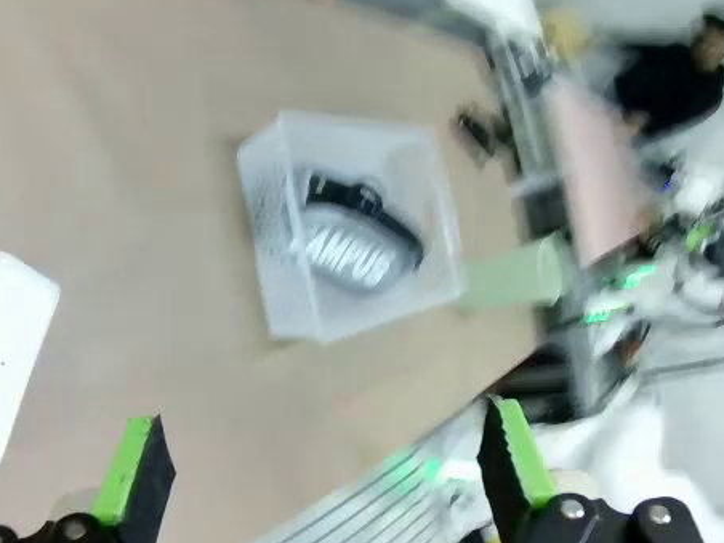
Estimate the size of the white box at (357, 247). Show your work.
Actual size ~ 21.6 cm
Opposite edges: (333, 117), (372, 326)
Size in pixels = sqrt((372 - 333)**2 + (326 - 117)**2) = 213 px
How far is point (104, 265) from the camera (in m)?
0.46
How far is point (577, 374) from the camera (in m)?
1.72
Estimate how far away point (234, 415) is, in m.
0.53
